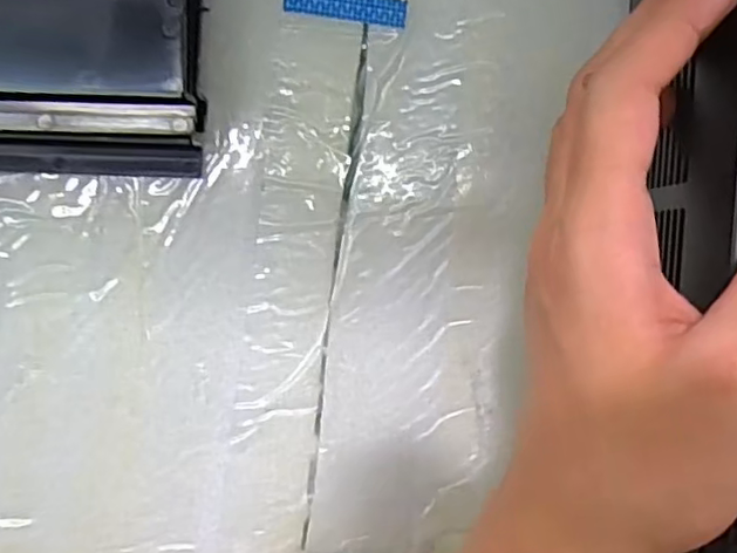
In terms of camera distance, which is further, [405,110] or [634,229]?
[405,110]

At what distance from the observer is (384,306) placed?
0.942 ft

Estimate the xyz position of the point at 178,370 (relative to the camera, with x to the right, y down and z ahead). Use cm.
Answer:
(-7.4, 3.7, 29.5)

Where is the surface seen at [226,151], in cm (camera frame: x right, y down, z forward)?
(-5.5, -5.1, 28.8)

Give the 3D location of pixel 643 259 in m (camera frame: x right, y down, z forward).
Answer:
(0.062, -0.004, 0.147)

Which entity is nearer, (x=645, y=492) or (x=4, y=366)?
(x=645, y=492)

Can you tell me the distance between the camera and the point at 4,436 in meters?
0.301

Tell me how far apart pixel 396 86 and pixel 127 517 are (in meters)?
0.205

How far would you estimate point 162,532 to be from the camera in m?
0.299

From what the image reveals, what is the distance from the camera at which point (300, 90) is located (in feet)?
0.935

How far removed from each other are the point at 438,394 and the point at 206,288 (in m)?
0.103

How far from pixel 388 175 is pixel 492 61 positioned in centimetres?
6.4

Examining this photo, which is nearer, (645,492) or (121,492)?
(645,492)

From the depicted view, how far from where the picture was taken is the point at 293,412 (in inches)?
11.50

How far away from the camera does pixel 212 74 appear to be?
0.286 meters

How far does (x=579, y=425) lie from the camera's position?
15.5cm

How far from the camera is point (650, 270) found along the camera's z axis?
148mm

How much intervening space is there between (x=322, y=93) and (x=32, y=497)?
198 mm

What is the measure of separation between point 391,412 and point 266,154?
0.117 m

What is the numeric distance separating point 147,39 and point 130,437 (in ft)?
0.512

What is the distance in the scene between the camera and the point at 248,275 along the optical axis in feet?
0.951
